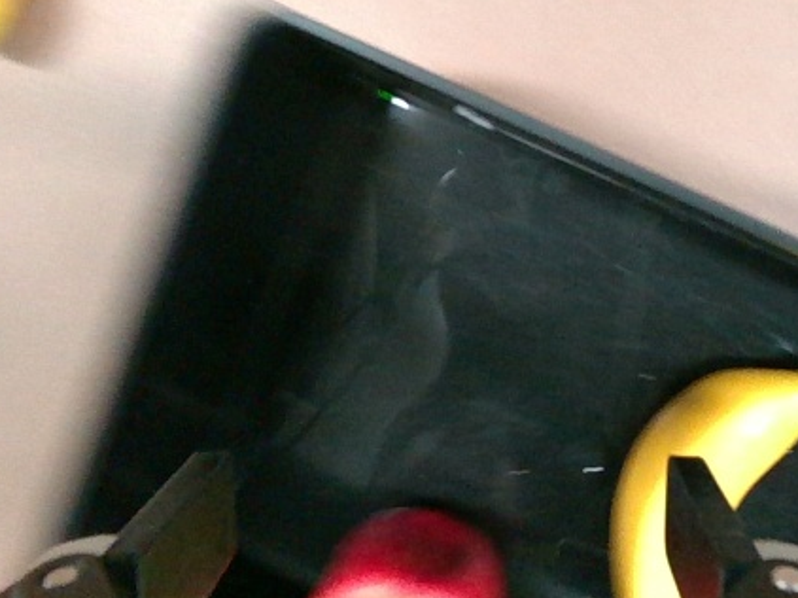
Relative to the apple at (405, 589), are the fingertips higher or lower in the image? higher
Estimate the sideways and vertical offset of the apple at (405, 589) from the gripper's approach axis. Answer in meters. 0.021 m to the left, then 0.074 m down
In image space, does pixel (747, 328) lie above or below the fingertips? above
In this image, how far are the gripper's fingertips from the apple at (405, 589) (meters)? 0.113 m
